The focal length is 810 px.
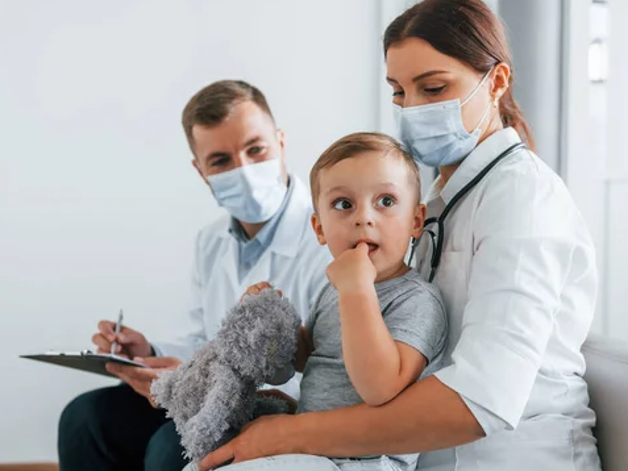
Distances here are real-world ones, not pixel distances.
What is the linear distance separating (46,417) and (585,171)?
212 centimetres

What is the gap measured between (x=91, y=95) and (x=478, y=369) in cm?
226

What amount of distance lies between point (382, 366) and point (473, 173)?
1.33 ft

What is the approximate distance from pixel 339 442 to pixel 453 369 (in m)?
0.20

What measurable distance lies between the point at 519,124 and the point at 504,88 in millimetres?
139

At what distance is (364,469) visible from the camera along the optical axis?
1210mm

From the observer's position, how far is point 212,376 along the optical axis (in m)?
1.29

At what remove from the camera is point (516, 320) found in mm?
1129

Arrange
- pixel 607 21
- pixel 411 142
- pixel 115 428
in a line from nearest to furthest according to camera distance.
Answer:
pixel 411 142 < pixel 115 428 < pixel 607 21

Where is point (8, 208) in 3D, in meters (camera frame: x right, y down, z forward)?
(-1.12, -0.10, 3.00)

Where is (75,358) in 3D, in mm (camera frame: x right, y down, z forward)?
(-513, 265, 1752)

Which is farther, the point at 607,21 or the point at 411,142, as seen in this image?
the point at 607,21

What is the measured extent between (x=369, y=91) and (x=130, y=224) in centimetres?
102

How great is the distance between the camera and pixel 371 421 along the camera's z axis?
116 centimetres

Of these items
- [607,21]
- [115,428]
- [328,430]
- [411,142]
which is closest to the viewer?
[328,430]

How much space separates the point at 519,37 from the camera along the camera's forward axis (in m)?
2.19

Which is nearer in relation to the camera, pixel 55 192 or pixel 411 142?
pixel 411 142

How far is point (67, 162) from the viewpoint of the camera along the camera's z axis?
300cm

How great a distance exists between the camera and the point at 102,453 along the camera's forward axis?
6.35ft

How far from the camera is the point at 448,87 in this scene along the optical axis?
1.35 metres

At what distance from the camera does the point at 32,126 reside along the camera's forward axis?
298 centimetres

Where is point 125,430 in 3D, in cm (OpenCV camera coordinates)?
(-45, 47, 195)

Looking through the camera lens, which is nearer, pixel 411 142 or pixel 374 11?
pixel 411 142
